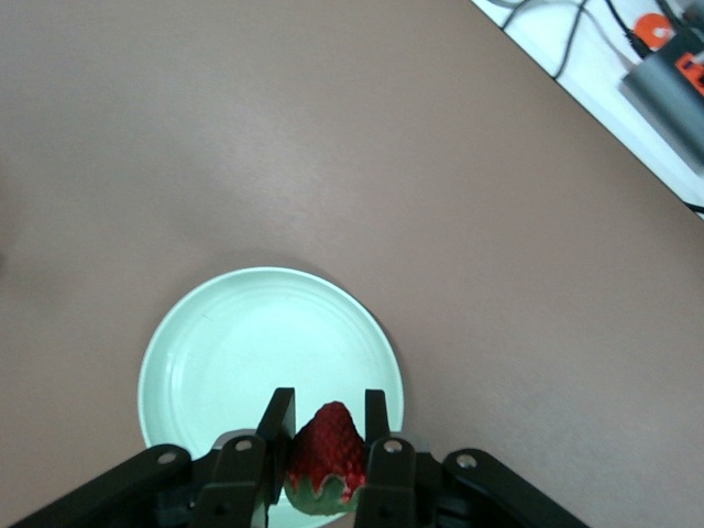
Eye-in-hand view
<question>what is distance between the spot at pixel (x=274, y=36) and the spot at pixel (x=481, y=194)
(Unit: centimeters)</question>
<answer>21.0</answer>
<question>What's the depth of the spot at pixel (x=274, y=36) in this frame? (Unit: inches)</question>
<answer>13.5</answer>
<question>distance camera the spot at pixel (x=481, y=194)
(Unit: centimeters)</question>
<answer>33.5</answer>
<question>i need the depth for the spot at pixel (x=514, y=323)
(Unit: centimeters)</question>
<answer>33.3</answer>
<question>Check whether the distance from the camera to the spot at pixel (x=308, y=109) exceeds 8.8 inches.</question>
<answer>Yep</answer>
